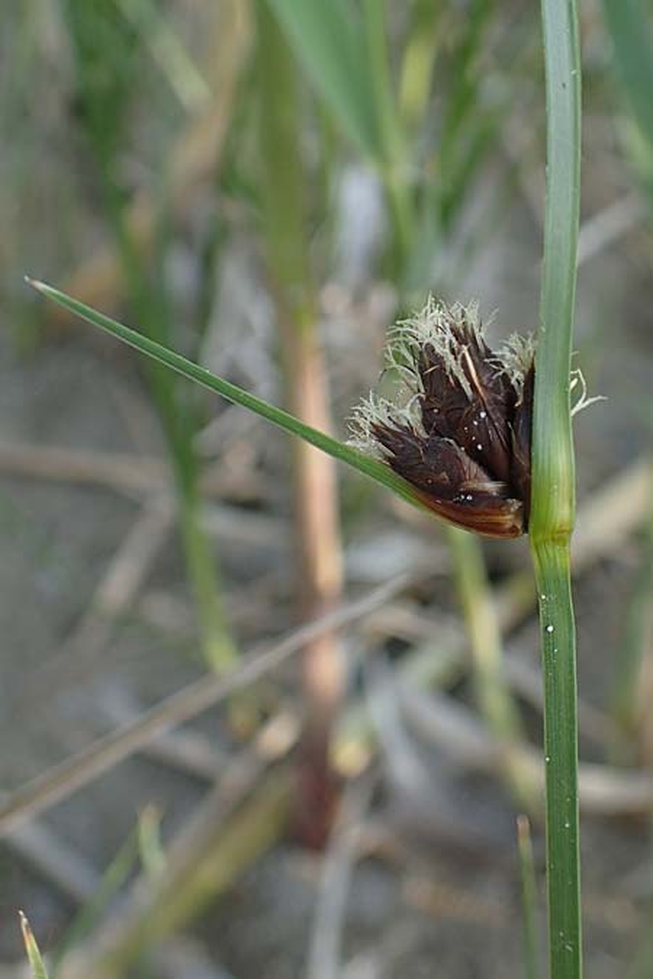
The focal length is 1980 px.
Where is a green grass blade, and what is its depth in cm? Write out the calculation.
Pixel: (237, 395)
Endpoints: (28, 279), (428, 511)
Size in the image = sqrt((428 - 28)^2 + (511 - 279)^2) = 462 px
True size ≈ 2.4 cm
Depth = focal length * true size / size in the image = 1980 * 2.4 / 462 = 10.3 cm
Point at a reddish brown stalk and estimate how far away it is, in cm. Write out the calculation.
Pixel: (314, 583)
Endpoints: (309, 331), (322, 844)
Size in the image = sqrt((322 - 309)^2 + (844 - 331)^2) = 513 px
True size ≈ 6.3 cm
Depth = focal length * true size / size in the image = 1980 * 6.3 / 513 = 24.3 cm
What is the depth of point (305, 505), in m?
0.239
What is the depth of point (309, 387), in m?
0.226
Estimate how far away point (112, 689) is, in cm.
28.8
